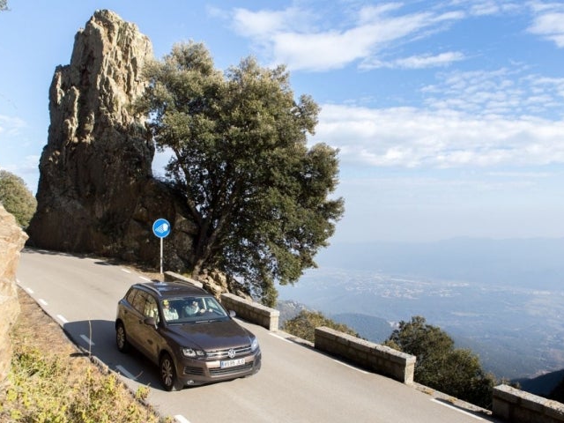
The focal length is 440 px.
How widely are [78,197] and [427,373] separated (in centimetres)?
3071

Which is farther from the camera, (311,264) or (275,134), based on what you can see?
(311,264)

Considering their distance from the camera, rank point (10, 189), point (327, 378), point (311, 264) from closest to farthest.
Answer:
point (327, 378) → point (311, 264) → point (10, 189)

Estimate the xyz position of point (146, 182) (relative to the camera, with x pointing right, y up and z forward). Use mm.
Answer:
(-8567, 1817, 28121)

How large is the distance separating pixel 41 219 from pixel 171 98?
54.3ft

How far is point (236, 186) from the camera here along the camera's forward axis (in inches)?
992

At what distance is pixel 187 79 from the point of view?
80.6 ft

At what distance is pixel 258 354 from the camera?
901cm

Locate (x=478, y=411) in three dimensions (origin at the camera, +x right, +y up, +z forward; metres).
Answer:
(4.02, -4.08, 8.90)

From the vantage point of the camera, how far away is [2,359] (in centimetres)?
629

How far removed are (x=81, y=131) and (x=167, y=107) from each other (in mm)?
12448

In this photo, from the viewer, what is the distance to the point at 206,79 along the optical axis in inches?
992

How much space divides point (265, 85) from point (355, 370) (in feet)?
56.4

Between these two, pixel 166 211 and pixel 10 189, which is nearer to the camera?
pixel 166 211

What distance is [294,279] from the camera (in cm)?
2558

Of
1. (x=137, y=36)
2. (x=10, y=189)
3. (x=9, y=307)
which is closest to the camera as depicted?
(x=9, y=307)

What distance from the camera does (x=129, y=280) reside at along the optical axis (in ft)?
65.5

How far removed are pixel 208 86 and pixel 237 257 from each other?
10053 mm

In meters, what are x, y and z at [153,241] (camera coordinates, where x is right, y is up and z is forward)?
(-7.41, -1.71, 25.64)

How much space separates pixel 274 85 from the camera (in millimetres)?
24235

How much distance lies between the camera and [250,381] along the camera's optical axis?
363 inches

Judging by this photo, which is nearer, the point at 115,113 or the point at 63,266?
the point at 63,266

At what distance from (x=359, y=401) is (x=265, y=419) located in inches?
83.5
